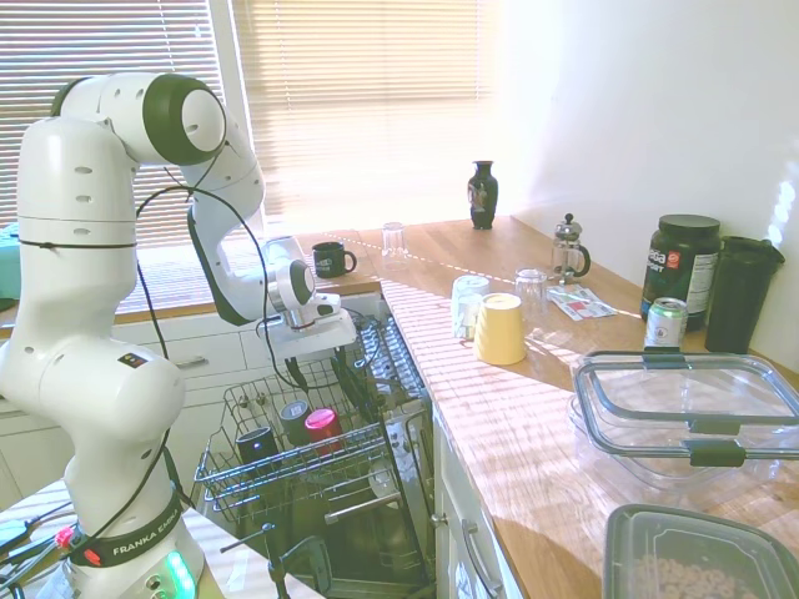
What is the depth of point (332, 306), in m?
1.006
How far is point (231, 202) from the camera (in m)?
0.726
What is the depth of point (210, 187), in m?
0.715
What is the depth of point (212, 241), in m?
0.788
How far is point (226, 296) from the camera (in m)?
0.878
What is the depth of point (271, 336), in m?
1.040
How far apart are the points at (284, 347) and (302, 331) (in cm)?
5.6
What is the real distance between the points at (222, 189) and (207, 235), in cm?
10.2
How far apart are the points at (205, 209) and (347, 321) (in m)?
0.391
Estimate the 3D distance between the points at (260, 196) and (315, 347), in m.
0.397
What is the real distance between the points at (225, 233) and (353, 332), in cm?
36.4
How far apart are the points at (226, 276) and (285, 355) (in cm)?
25.6
